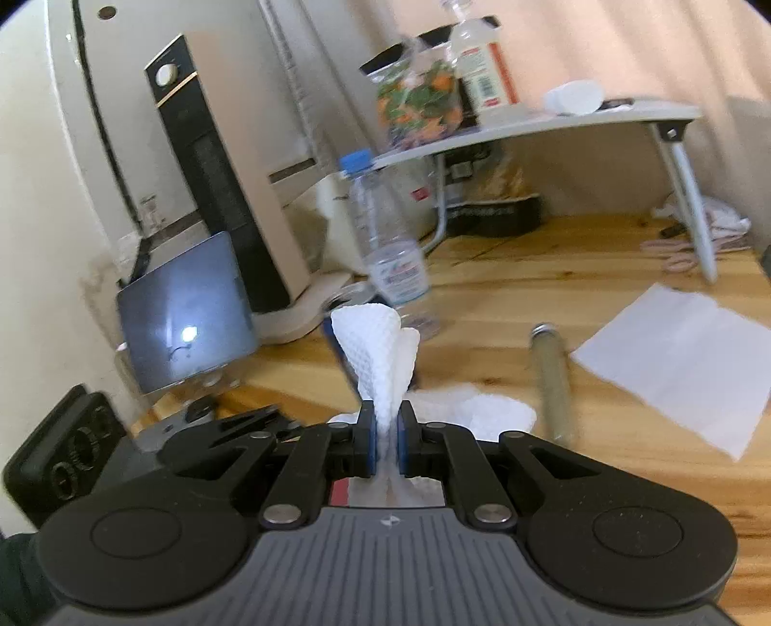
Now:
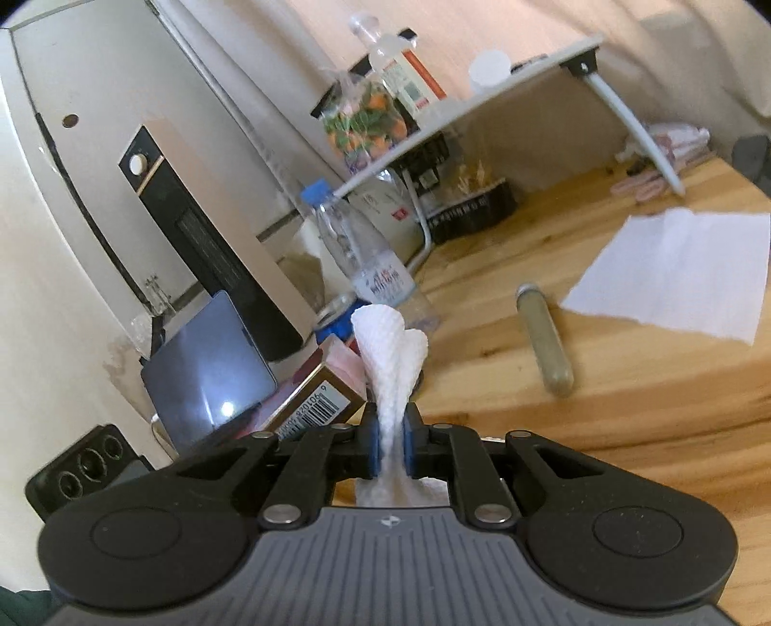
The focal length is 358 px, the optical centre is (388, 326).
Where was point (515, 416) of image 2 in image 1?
hidden
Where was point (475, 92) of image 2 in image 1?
[553, 114]
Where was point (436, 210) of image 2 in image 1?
[459, 203]
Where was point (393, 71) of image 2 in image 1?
[472, 58]
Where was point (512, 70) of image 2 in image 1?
[599, 108]
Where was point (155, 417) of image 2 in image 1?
[123, 346]
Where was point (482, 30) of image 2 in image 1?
[567, 44]
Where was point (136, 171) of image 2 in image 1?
[162, 81]
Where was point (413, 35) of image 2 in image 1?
[500, 25]
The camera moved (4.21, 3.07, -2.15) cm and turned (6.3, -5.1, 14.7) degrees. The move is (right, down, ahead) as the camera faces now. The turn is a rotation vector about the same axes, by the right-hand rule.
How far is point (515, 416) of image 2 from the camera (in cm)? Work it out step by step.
Match in image 1: hidden, so can't triangulate
Estimated depth ≈ 24.1 cm
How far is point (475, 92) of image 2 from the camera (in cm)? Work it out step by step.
Match in image 1: (553, 114)
Lens distortion: too large to triangulate
Estimated depth ≈ 31.3 cm
